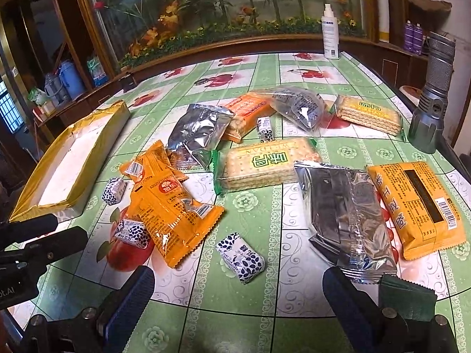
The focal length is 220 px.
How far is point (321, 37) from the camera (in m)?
0.878
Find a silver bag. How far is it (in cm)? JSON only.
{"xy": [347, 218], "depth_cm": 13.1}
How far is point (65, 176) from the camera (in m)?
0.307
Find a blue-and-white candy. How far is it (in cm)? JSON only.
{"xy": [240, 256], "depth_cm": 13.8}
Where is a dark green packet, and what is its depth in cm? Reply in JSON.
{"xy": [406, 298], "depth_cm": 10.1}
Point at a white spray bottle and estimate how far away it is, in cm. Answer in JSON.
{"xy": [330, 33], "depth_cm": 39.0}
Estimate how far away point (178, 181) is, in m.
0.198
